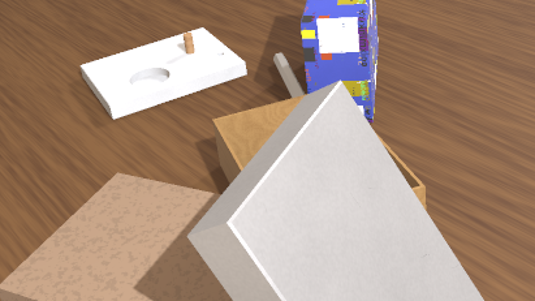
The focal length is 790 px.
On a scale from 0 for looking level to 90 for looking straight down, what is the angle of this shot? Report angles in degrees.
33

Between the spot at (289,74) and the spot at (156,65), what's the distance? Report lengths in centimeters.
9.5

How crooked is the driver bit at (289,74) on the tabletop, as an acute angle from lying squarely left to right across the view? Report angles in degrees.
78

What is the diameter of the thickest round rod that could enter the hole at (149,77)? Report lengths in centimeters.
2.7

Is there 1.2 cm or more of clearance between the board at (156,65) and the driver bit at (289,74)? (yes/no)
Yes

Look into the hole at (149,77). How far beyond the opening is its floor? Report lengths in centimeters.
0.5

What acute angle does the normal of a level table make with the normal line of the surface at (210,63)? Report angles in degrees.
0

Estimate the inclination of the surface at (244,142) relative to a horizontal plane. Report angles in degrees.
90

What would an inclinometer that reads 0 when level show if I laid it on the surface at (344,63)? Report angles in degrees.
90

